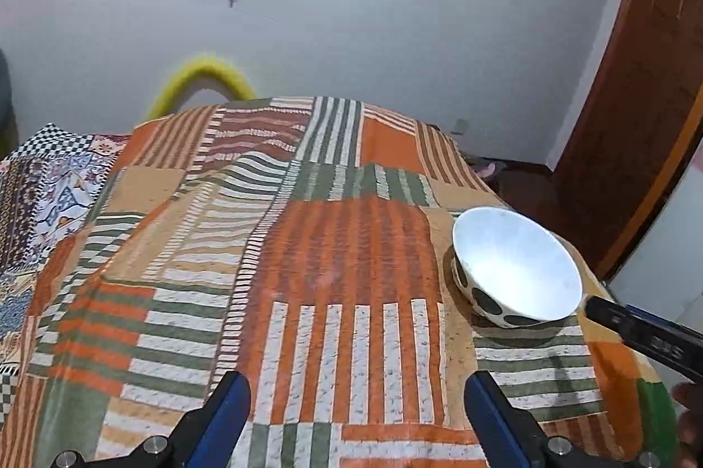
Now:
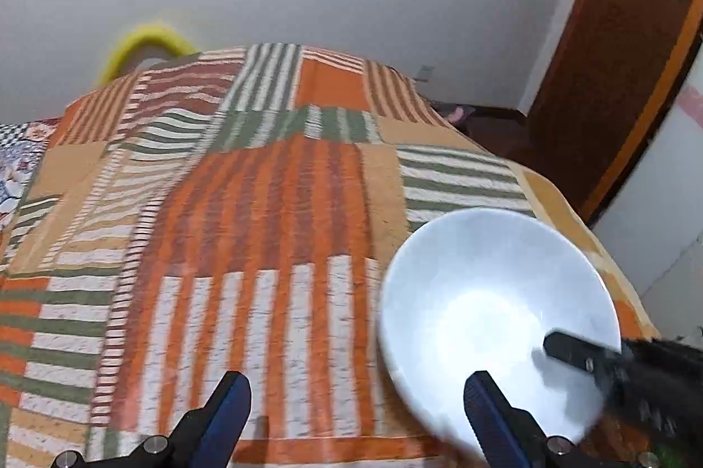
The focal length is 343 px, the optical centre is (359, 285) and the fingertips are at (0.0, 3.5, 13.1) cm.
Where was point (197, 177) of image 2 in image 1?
[291, 221]
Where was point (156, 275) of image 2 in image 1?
[266, 299]
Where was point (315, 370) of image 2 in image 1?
[406, 377]
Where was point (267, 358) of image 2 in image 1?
[368, 368]
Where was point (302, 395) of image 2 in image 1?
[397, 394]
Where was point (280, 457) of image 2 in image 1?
[381, 436]
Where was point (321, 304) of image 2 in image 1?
[407, 332]
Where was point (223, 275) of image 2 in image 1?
[326, 306]
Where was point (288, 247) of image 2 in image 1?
[377, 289]
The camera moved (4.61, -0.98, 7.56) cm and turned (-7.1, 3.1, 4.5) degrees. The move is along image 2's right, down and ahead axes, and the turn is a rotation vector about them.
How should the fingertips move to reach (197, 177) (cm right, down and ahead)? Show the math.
In image 1: (291, 221)
Lens distortion: too large to triangulate
Depth by eye ≈ 27.4 cm
Right of the camera ≈ -14.7 cm
Down from the camera ≈ -9.8 cm
Offset = (right, down, depth) - fingertips = (-14.7, -9.8, 27.4) - (0.0, 3.5, 13.1) = (-14.7, -13.3, 14.3) cm
Between the fingers? no
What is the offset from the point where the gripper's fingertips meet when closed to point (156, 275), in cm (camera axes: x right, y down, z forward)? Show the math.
In image 1: (266, 299)
Lens distortion: too large to triangulate
Depth by eye ≈ 21.0 cm
Right of the camera ≈ -14.3 cm
Down from the camera ≈ -0.8 cm
Offset = (right, down, depth) - fingertips = (-14.3, -0.8, 21.0) - (0.0, 3.5, 13.1) = (-14.3, -4.3, 7.9) cm
Between the fingers? no
